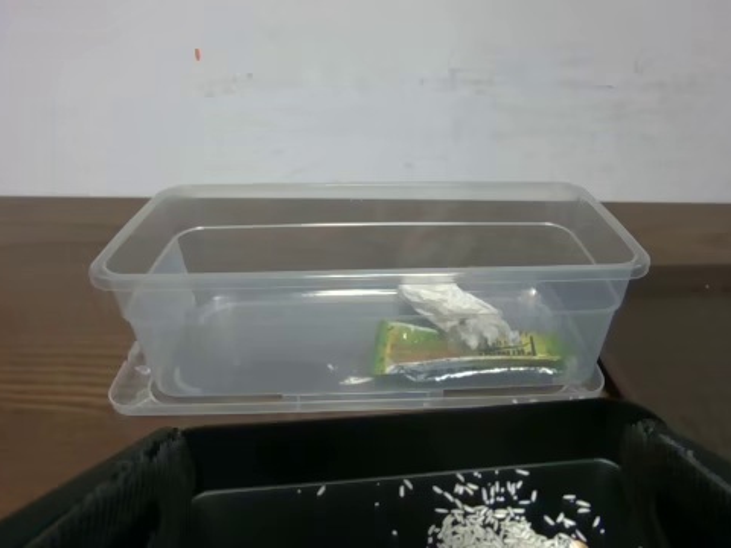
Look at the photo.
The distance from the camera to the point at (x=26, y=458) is 30 cm.
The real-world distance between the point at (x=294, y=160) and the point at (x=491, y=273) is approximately 37 cm.
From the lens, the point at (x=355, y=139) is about 57 cm away.
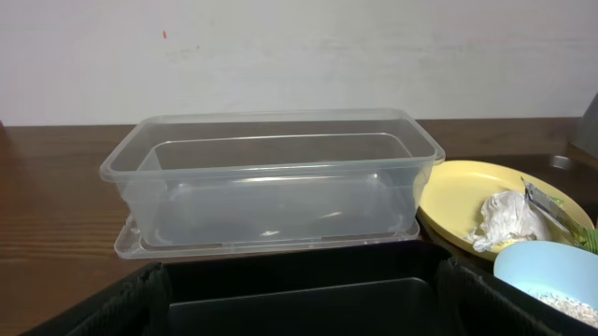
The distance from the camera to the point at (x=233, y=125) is 38 cm.
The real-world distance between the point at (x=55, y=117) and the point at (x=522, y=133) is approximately 89 cm.
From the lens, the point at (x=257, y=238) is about 32 cm away.
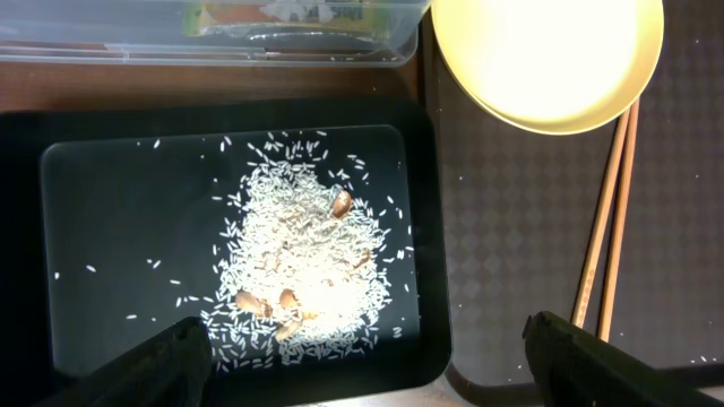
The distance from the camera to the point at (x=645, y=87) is 30 cm.
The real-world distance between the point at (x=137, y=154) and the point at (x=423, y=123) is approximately 19 cm.
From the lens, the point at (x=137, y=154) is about 25 cm away.
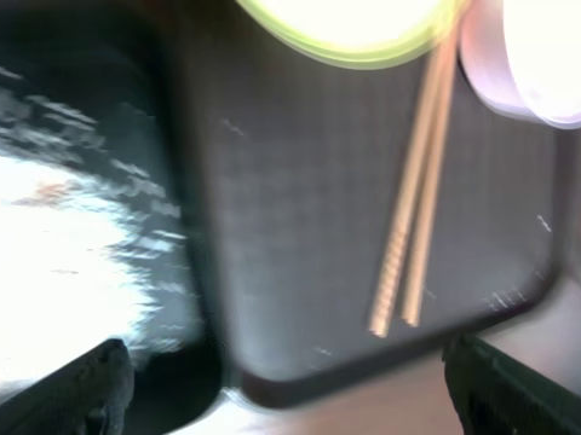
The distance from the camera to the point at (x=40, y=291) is 18 cm.
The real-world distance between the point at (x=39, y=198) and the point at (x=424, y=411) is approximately 30 cm.
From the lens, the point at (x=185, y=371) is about 22 cm away.
